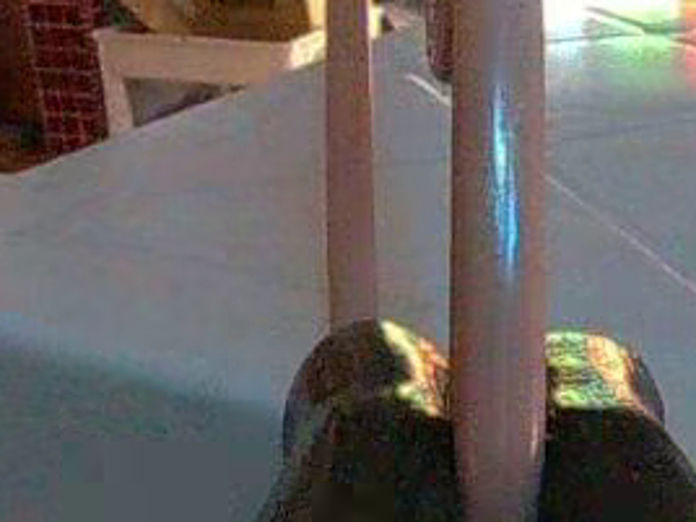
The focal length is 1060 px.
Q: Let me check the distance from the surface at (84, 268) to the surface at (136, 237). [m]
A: 0.022
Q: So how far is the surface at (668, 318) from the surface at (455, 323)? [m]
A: 0.139
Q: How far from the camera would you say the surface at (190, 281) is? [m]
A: 0.214
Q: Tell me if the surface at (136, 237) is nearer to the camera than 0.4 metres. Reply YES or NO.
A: YES
